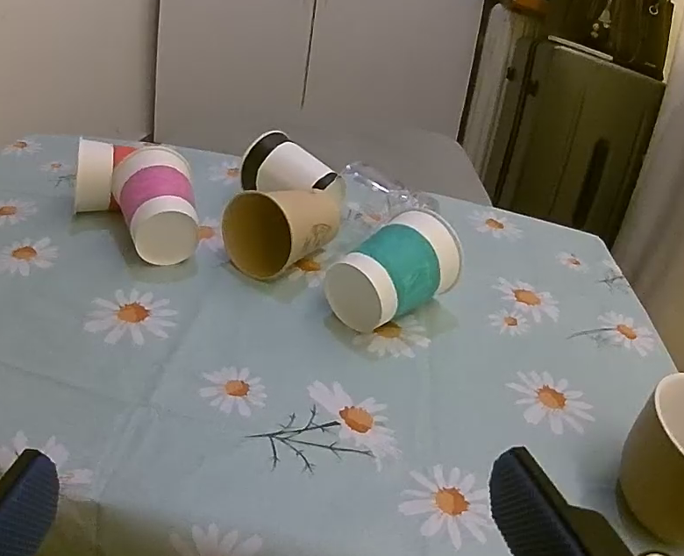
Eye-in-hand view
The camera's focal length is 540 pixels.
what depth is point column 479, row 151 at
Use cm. 147.5
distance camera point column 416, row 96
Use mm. 1599
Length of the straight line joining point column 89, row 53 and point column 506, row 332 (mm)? 1314
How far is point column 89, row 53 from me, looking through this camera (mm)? 1243
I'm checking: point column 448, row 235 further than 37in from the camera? Nope
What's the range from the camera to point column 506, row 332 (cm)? 42.1
